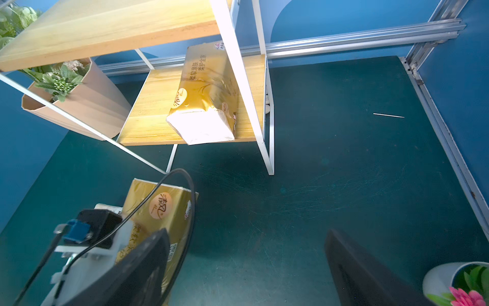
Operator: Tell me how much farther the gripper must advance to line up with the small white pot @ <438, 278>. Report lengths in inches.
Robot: 3.1 in.
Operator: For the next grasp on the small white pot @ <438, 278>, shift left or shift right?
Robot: Right.
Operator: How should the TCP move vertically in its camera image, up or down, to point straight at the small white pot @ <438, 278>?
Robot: Down.
